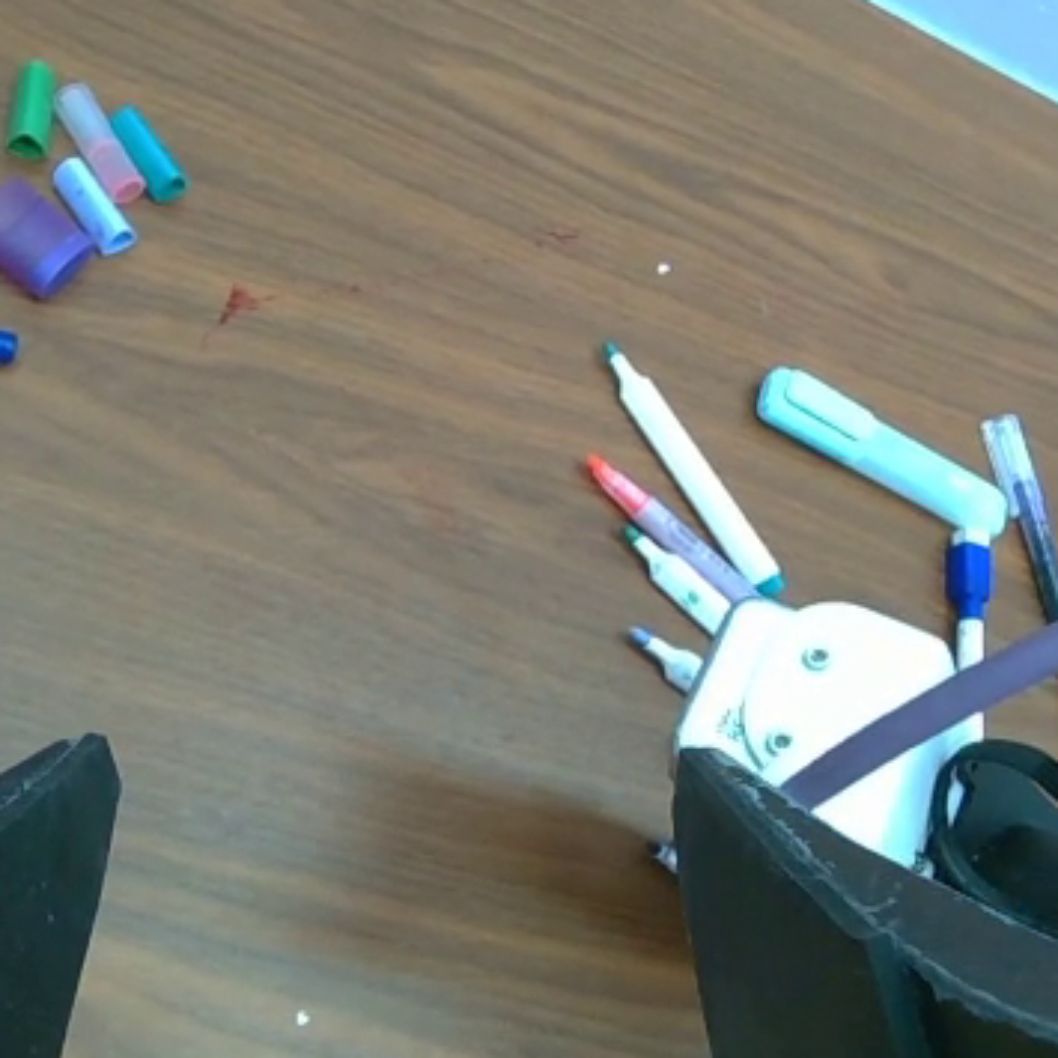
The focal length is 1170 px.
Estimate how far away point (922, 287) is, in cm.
51.8
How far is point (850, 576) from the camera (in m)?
0.452
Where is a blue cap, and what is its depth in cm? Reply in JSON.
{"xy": [967, 570], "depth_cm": 46.1}
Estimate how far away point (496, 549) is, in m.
0.396
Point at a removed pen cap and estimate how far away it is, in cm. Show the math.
Pixel: (64, 183)
Edge pixels: (61, 161), (123, 252)
Size in the image = sqrt((123 - 61)**2 + (252 - 161)**2) = 110 px
Actual size ~ 3.4 cm
Depth = focal length * actual size / size in the image = 1170 * 3.4 / 110 = 36.2 cm
